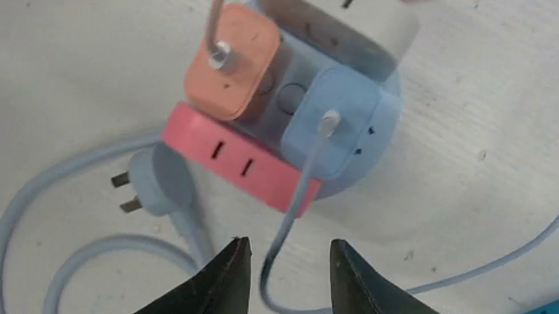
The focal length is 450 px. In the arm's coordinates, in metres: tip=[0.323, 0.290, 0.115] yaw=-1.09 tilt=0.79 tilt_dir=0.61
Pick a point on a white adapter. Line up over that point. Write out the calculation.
White adapter: at (319, 0)
Where the gripper would land: (314, 210)
Error right in the picture ~ 0.009 m
Error up in the picture ~ 0.083 m
Picture right, in the arm's axes = (cos(yaw), sin(yaw)) = (cos(-1.09), sin(-1.09)) = (0.462, -0.887)
Picture up, in the arm's axes = (-sin(yaw), cos(yaw)) = (0.887, 0.462)
Move = error right * picture right + error up * picture up = 0.009 * (0.462, -0.887) + 0.083 * (0.887, 0.462) = (0.078, 0.030) m
Target = tip + move = (0.323, 0.290) + (0.078, 0.030) = (0.401, 0.320) m
Length of the move = sqrt(0.078**2 + 0.030**2) = 0.084 m
Lined up before moving (within 0.02 m)? 0.084 >= 0.02, so no
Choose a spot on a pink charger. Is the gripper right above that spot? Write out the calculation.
Pink charger: at (206, 142)
Where the gripper would land: (314, 210)
Error right in the picture ~ -0.032 m
Error up in the picture ~ 0.036 m
Picture right, in the arm's axes = (cos(yaw), sin(yaw)) = (cos(-1.09), sin(-1.09)) = (0.462, -0.887)
Picture up, in the arm's axes = (-sin(yaw), cos(yaw)) = (0.887, 0.462)
Move = error right * picture right + error up * picture up = -0.032 * (0.462, -0.887) + 0.036 * (0.887, 0.462) = (0.017, 0.045) m
Target = tip + move = (0.323, 0.290) + (0.017, 0.045) = (0.340, 0.335) m
Length of the move = sqrt(0.017**2 + 0.045**2) = 0.048 m
Lined up (within 0.02 m)? 0.048 >= 0.02, so no
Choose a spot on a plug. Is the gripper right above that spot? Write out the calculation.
Plug: at (231, 92)
Where the gripper would land: (314, 210)
Error right in the picture ~ -0.025 m
Error up in the picture ~ 0.055 m
Picture right, in the arm's axes = (cos(yaw), sin(yaw)) = (cos(-1.09), sin(-1.09)) = (0.462, -0.887)
Picture up, in the arm's axes = (-sin(yaw), cos(yaw)) = (0.887, 0.462)
Move = error right * picture right + error up * picture up = -0.025 * (0.462, -0.887) + 0.055 * (0.887, 0.462) = (0.037, 0.048) m
Target = tip + move = (0.323, 0.290) + (0.037, 0.048) = (0.360, 0.338) m
Length of the move = sqrt(0.037**2 + 0.048**2) = 0.061 m
Lined up (within 0.02 m)? 0.061 >= 0.02, so no
